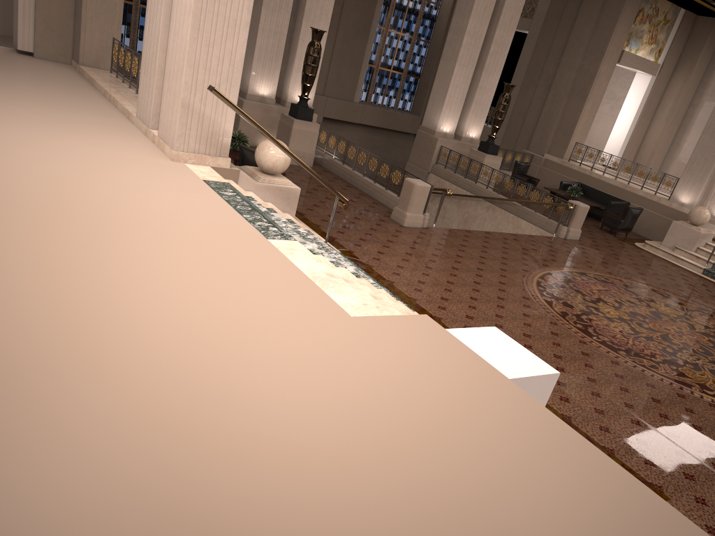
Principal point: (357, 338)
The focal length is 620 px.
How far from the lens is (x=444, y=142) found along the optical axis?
57.0ft

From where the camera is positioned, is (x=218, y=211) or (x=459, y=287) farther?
(x=459, y=287)

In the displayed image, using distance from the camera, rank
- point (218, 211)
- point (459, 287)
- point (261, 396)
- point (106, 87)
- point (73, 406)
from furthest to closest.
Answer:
point (106, 87) → point (459, 287) → point (218, 211) → point (261, 396) → point (73, 406)

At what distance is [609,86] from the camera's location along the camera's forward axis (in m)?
24.2

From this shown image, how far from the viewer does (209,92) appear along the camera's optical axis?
24.0 feet

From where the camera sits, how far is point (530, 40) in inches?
809

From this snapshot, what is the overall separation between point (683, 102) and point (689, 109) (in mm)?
489

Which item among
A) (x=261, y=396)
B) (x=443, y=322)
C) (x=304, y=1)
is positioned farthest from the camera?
(x=304, y=1)

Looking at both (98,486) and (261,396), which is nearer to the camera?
(98,486)

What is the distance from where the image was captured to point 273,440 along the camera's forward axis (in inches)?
122

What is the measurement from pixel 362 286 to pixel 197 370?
2.87 meters

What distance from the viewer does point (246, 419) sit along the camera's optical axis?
126 inches

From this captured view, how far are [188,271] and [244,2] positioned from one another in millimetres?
4069

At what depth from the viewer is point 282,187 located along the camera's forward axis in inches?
331

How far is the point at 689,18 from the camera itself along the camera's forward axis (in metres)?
20.5

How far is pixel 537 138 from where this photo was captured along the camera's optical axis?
2028cm

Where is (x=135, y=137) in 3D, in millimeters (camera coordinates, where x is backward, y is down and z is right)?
(-8049, -2628, -2910)

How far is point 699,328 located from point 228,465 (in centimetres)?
1000

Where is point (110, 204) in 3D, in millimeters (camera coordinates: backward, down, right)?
(-5551, -1207, -2227)

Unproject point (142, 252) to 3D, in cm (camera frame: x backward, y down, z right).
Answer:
(-478, -66, -167)

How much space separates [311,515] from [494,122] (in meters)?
15.9

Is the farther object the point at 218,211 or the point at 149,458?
the point at 218,211

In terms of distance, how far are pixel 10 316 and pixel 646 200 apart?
57.2 ft
